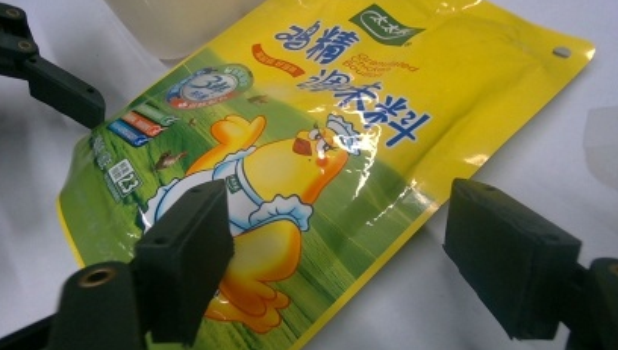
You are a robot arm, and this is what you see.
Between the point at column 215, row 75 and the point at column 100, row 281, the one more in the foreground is the point at column 100, row 281.
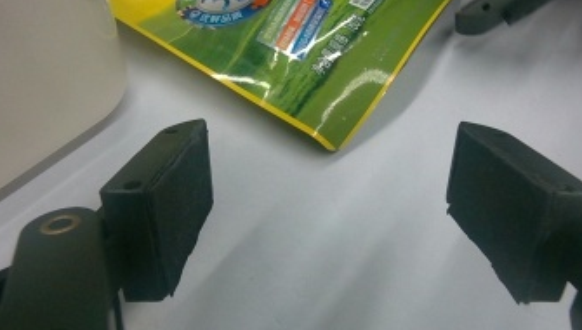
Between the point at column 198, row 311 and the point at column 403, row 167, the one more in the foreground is the point at column 198, row 311.
